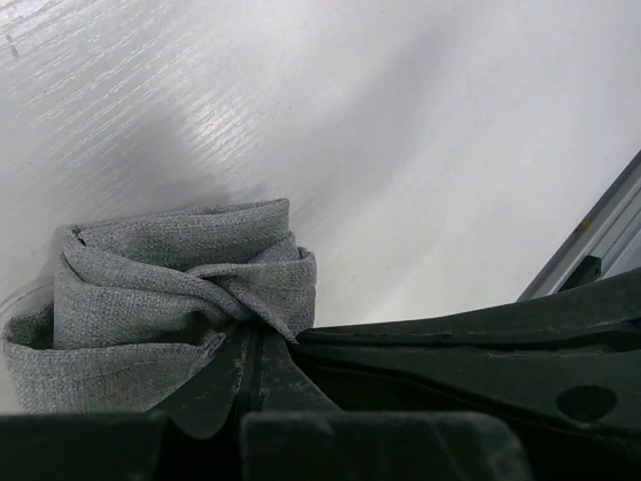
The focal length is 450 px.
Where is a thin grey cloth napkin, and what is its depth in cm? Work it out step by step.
Location: (152, 289)
Endpoints: (3, 333), (313, 288)
Size in pixels = sqrt((313 - 3)^2 + (333 - 288)^2) = 313 px
True size ≈ 9.0 cm
Depth = focal length * true size / size in pixels = 450 * 9.0 / 313 = 12.9 cm
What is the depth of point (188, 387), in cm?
9.0
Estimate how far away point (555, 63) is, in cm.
26.3
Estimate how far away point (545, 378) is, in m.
0.082
